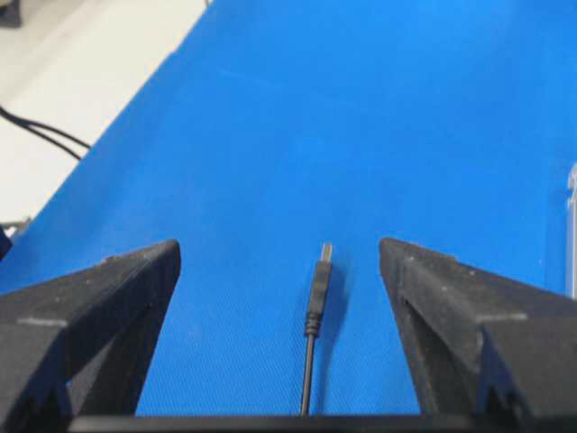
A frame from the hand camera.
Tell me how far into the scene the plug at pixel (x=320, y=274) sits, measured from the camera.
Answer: 27.4 cm
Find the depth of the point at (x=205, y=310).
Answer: 27.4 cm
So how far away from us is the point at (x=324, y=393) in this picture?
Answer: 24.5 cm
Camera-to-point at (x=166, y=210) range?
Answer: 31.6 cm
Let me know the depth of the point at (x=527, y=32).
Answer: 42.5 cm
